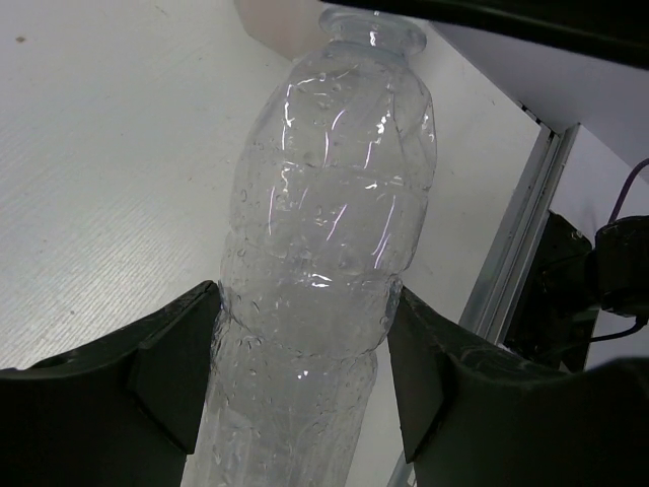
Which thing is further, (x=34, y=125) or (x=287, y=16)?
(x=287, y=16)

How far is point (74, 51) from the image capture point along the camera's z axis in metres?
0.346

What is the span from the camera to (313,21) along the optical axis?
379 millimetres

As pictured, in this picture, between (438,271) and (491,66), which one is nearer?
(438,271)

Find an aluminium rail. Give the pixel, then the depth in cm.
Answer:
(519, 254), 47.3 cm

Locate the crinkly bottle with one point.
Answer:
(327, 233)

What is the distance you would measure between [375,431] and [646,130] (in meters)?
0.570

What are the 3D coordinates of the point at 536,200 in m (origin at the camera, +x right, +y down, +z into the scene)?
(0.286, -0.061, 0.514)

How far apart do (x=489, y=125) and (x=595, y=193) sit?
7.59 inches

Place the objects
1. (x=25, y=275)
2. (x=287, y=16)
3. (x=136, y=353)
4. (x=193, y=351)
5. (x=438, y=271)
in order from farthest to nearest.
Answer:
(x=438, y=271) → (x=287, y=16) → (x=25, y=275) → (x=193, y=351) → (x=136, y=353)

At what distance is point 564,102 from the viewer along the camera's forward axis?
58.1cm

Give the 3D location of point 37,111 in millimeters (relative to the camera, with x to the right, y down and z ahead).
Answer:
(-228, -111, 320)

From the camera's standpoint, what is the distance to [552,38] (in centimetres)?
7.2

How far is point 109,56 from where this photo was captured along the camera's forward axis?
1.171 feet

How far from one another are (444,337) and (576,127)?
65.4cm

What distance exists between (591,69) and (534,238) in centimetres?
25.6

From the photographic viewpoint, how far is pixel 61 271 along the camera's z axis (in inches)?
11.60

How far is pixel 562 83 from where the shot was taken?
1.835 ft

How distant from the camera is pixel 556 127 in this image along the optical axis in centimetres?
61.3
